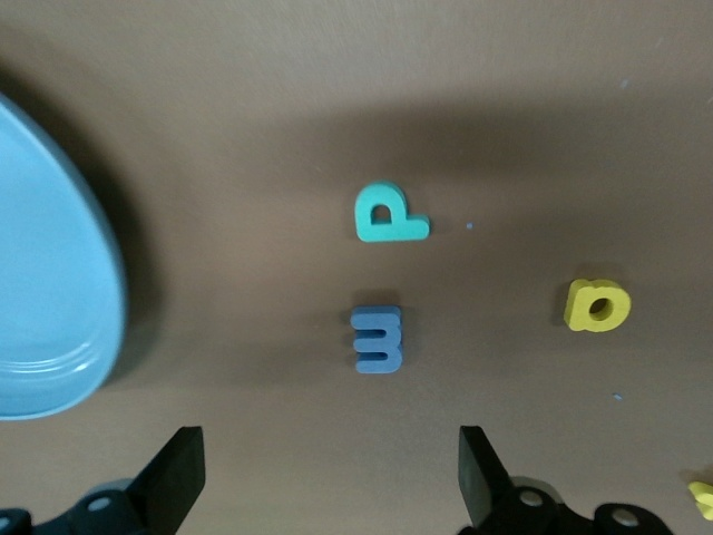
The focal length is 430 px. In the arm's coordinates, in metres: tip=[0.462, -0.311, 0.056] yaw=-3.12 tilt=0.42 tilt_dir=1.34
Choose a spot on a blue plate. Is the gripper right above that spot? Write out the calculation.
Blue plate: pixel (62, 290)
Going straight down, the gripper lands at: (352, 337)
Error right in the image ~ -0.147 m
Error up in the image ~ 0.024 m
Image right, in the arm's axes = (cos(yaw), sin(yaw)) = (cos(-3.12), sin(-3.12)) = (-1.000, -0.022)
Image up, in the arm's axes = (-sin(yaw), cos(yaw)) = (0.022, -1.000)
Move = error right * image right + error up * image up = -0.147 * (-1.000, -0.022) + 0.024 * (0.022, -1.000) = (0.148, -0.021) m
Target = tip + move = (0.462, -0.311) + (0.148, -0.021) = (0.610, -0.332) m
Distance to move = sqrt(0.148**2 + (-0.021)**2) = 0.149 m
Lined up (within 0.02 m)? 0.149 >= 0.02, so no
